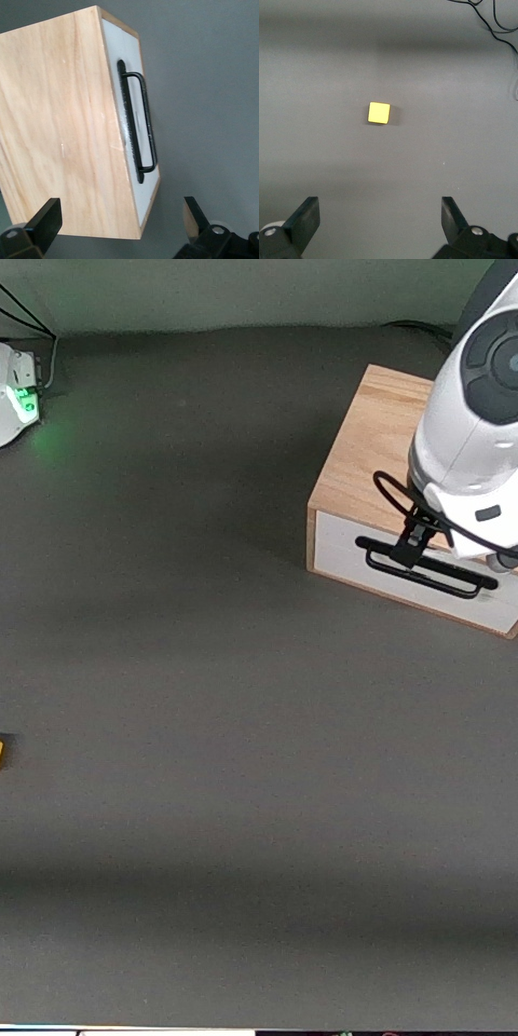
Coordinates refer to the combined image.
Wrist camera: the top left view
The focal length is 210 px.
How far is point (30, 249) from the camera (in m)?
0.087
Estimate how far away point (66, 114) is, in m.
0.308
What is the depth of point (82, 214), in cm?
35.2
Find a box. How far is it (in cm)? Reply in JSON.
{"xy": [54, 140], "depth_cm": 32.6}
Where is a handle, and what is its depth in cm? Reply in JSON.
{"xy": [148, 122], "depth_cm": 33.1}
